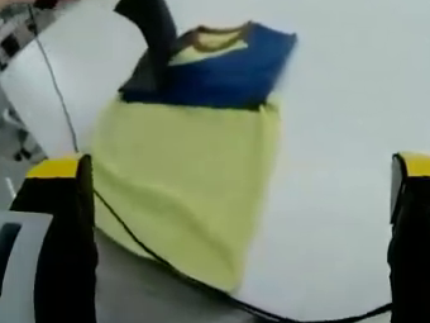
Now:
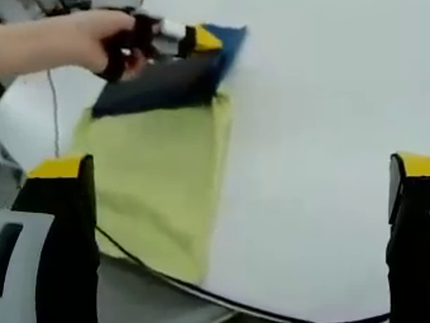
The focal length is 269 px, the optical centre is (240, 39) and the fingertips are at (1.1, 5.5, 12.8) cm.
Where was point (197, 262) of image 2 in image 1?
[233, 270]
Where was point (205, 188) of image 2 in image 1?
[248, 196]
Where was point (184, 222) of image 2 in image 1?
[222, 228]
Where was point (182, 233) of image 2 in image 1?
[220, 240]
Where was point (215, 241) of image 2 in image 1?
[254, 250]
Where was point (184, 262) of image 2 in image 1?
[219, 269]
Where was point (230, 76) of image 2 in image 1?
[279, 85]
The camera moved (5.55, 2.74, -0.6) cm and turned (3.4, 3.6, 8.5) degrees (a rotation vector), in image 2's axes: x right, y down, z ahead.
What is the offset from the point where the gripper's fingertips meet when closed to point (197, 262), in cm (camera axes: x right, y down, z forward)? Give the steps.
Same point in image 1: (233, 270)
Lens distortion: too large to triangulate
Depth by eye ≈ 18.1 cm
Right of the camera ≈ -4.0 cm
Down from the camera ≈ 20.3 cm
Offset = (right, down, depth) − fingertips = (-4.0, 20.3, 18.1) − (1.1, 5.5, 12.8) = (-5.1, 14.8, 5.3) cm
Between the fingers? no
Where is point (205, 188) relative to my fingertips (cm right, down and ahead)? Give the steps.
Same point in image 1: (248, 196)
Lens distortion: too large to triangulate
Depth by eye ≈ 25.2 cm
Right of the camera ≈ -3.7 cm
Down from the camera ≈ 15.6 cm
Offset = (right, down, depth) − fingertips = (-3.7, 15.6, 25.2) − (1.1, 5.5, 12.8) = (-4.8, 10.1, 12.4) cm
Between the fingers? no
